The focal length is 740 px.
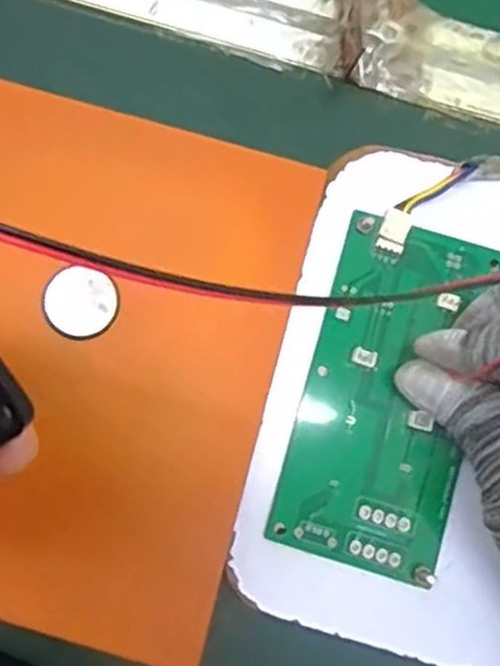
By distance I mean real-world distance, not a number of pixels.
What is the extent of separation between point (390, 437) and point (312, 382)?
0.120 ft

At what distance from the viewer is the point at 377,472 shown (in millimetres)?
296

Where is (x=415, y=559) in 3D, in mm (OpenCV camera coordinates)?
(61, 85, 294)

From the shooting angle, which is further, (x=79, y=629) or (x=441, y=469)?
(x=441, y=469)

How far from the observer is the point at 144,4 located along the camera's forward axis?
32.8 cm

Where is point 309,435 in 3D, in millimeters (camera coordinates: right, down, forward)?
(22, 39, 296)

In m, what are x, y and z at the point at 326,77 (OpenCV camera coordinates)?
(0.034, -0.116, 0.334)

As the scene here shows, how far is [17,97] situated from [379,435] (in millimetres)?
199

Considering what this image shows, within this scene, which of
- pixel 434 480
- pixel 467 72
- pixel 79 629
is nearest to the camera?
pixel 79 629

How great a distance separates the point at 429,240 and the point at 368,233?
0.025 m

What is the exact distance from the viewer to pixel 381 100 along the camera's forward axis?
0.335 meters

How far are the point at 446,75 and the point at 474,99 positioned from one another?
0.017 m

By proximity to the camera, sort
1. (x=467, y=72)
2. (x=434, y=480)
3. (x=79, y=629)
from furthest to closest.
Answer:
(x=467, y=72), (x=434, y=480), (x=79, y=629)

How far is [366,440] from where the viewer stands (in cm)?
29.7

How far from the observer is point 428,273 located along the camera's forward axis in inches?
12.13

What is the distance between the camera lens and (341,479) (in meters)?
0.294

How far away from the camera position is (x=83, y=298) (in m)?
0.284

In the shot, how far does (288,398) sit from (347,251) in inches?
2.52

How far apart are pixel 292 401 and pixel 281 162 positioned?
0.325ft

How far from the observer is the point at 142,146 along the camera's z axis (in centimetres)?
30.9

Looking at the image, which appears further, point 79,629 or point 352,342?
point 352,342

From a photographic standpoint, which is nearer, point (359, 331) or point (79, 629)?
point (79, 629)

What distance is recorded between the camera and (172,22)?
32.8 cm
